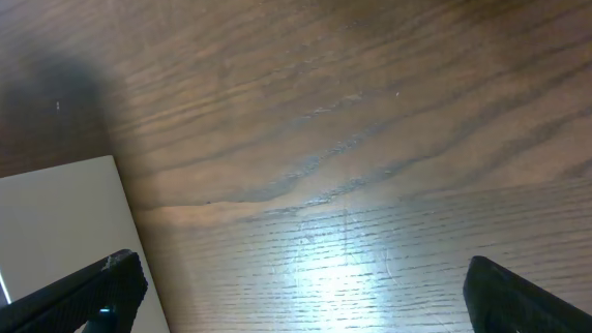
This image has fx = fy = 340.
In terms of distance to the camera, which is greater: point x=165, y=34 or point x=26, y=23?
point x=26, y=23
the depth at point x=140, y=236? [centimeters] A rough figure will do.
roughly 27 centimeters
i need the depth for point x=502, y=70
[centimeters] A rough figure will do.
roughly 17 centimeters
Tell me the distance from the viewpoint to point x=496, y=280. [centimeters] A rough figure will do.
roughly 8 centimeters
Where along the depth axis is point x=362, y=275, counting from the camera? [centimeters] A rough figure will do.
roughly 21 centimeters
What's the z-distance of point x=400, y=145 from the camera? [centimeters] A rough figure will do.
roughly 19 centimeters
